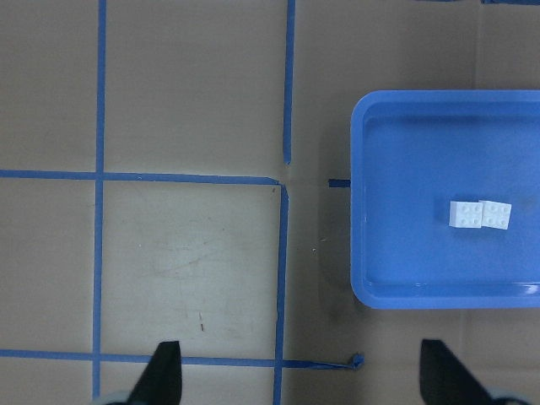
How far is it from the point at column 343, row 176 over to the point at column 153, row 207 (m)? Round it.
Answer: 0.25 m
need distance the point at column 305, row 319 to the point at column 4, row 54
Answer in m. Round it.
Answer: 0.52 m
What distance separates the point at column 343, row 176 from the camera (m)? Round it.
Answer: 0.51 m
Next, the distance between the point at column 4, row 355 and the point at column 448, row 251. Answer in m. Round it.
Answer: 0.61 m
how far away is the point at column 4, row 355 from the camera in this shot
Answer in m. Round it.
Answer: 0.52 m
